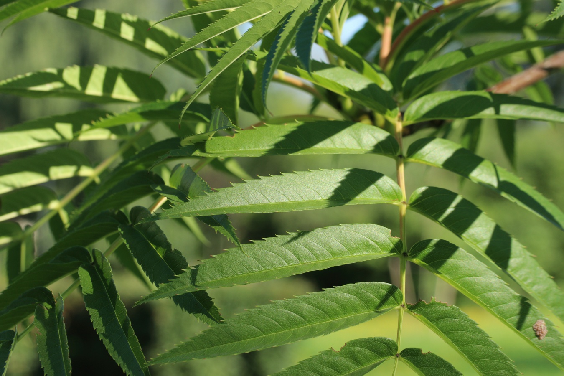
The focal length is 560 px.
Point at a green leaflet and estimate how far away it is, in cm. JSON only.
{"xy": [284, 257], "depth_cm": 19.6}
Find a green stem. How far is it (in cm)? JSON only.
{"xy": [83, 184], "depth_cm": 32.1}
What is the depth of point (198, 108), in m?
0.259
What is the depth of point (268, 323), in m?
0.190
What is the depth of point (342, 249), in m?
0.202
